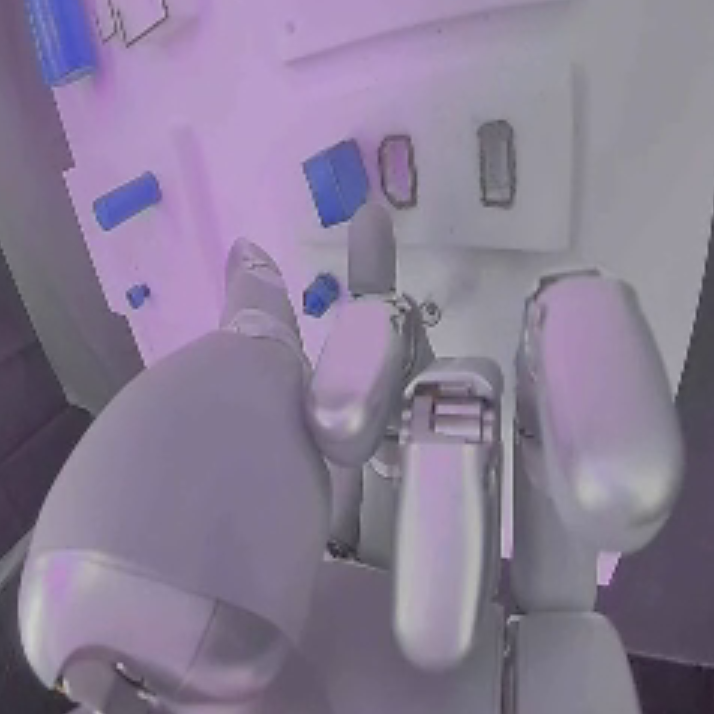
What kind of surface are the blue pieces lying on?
A pale, flat work surface.
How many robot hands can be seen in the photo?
There is one robot hand.
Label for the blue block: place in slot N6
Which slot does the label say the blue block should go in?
Slot N6.
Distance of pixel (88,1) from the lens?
17.5 cm
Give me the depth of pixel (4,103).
28.9 cm
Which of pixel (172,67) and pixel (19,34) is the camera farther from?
pixel (19,34)
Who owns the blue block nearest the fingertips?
The photo can't tell us that.
